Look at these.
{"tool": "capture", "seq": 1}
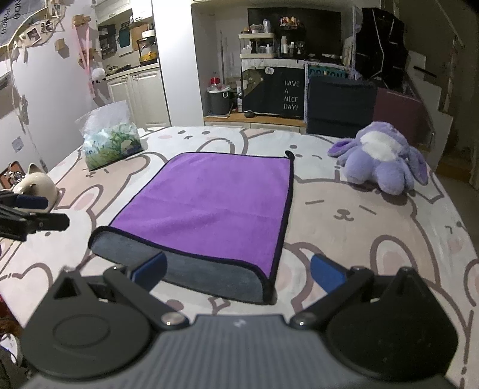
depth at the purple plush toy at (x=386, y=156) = 36.7 cm
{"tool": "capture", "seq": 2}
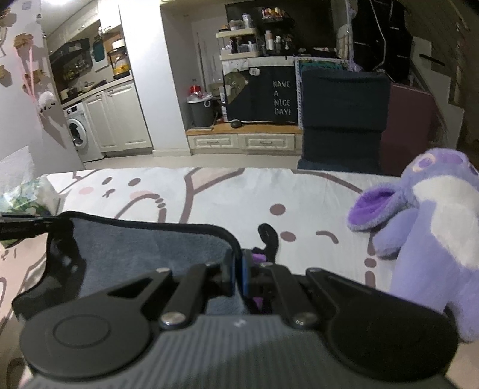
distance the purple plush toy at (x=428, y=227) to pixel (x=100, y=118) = 281.3 cm
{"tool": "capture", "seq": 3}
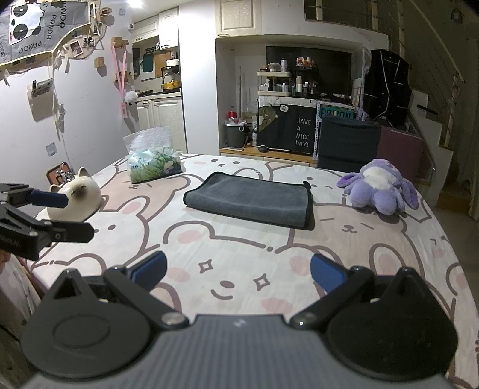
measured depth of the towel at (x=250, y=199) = 55.1 cm
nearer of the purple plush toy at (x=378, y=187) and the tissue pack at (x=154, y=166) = the purple plush toy
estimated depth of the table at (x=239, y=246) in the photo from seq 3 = 42.8 cm
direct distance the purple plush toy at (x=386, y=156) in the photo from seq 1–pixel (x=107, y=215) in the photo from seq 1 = 56.7 cm
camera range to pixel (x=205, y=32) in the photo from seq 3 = 177.2 cm
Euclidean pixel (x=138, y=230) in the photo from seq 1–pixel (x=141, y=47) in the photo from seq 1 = 274.7 cm
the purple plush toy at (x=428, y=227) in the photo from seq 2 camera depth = 14.6 cm
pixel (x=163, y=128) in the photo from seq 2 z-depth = 200.8 cm
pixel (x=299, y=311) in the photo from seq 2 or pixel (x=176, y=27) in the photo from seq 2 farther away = pixel (x=176, y=27) in the photo from seq 2
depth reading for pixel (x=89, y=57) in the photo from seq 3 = 78.6 cm
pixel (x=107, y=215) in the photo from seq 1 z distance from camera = 38.6 cm
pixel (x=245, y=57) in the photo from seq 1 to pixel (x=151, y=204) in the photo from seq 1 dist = 197.3 cm
